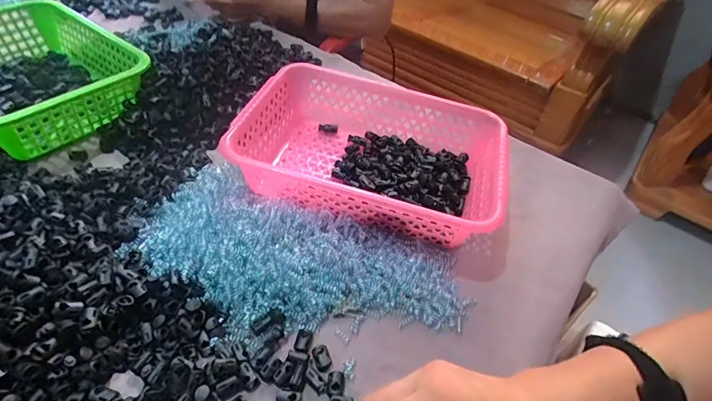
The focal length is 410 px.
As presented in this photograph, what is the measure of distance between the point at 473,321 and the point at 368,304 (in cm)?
10.5

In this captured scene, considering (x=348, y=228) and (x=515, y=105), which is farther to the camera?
(x=515, y=105)

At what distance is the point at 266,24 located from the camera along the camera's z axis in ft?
2.897

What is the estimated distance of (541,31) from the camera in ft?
5.155

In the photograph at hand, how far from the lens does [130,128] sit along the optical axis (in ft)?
1.743

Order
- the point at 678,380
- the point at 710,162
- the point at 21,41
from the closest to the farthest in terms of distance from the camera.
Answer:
the point at 678,380 < the point at 21,41 < the point at 710,162

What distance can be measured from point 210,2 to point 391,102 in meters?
0.502

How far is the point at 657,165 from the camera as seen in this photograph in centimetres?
120.3

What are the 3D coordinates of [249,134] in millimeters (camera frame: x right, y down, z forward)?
(-125, -77, 484)

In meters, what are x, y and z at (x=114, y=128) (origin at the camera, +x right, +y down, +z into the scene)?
(-0.319, -0.095, 0.544)

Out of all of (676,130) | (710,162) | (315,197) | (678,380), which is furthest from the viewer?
(710,162)

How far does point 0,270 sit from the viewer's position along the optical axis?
331 mm

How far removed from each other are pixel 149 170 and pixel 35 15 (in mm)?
407

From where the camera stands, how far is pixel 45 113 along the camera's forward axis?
0.488m

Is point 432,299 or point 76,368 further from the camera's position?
point 432,299

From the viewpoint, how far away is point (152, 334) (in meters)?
0.356

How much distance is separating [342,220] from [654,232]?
124.4 centimetres

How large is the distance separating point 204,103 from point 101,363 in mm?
349

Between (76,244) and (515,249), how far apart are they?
0.471 m

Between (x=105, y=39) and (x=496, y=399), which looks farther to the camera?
(x=105, y=39)

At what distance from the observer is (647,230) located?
50.37 inches

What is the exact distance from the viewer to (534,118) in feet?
4.467

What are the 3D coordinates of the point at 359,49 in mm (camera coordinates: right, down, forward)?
(8, -394, 1070)
